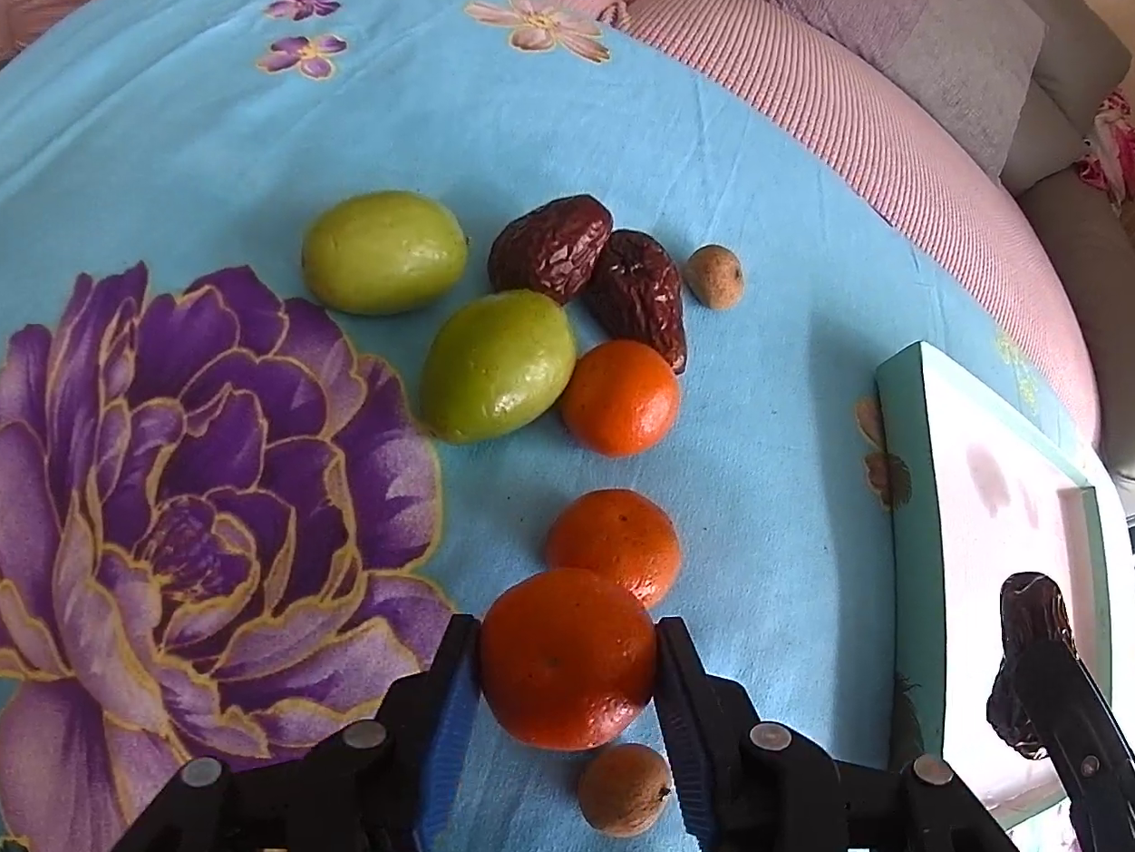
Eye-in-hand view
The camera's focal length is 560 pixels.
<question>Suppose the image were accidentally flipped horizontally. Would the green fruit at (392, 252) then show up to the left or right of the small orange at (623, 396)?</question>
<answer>Right.</answer>
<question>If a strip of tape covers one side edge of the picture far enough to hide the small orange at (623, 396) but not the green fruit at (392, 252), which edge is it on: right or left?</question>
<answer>Right.</answer>
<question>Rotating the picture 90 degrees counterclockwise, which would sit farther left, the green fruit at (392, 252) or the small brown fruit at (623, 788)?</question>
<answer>The green fruit.</answer>
